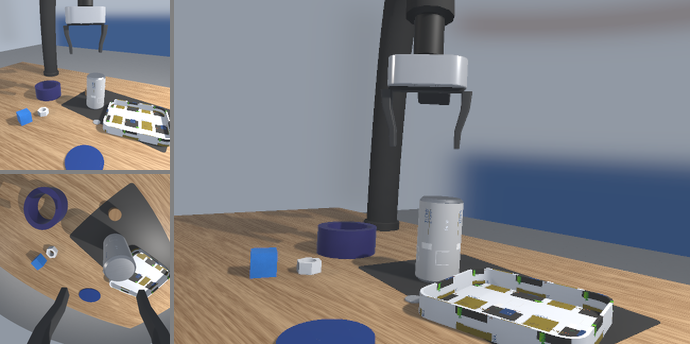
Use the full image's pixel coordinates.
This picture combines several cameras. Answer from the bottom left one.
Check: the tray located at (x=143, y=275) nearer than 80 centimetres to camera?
Yes.

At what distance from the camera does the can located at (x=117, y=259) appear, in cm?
Roughly 19.2 centimetres from the viewpoint.

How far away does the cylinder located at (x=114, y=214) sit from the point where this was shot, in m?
I'd say 0.236 metres.

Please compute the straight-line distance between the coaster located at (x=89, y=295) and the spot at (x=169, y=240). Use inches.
Just about 14.2 inches.

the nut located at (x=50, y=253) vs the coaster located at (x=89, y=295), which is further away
The coaster is farther.

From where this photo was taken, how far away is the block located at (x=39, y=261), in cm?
Maybe 33.8 centimetres.

